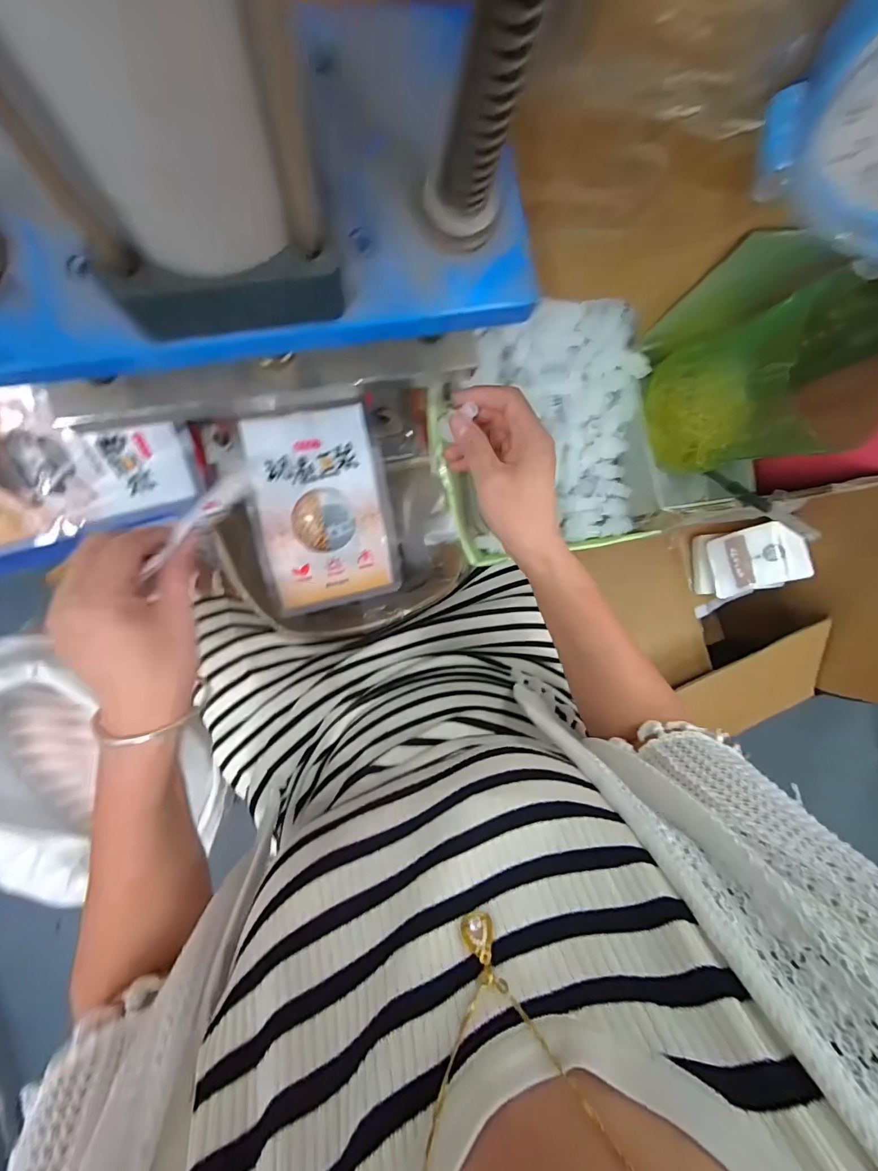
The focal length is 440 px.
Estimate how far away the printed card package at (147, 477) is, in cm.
35.3
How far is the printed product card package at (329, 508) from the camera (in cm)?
36.1
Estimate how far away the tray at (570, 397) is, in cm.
37.5
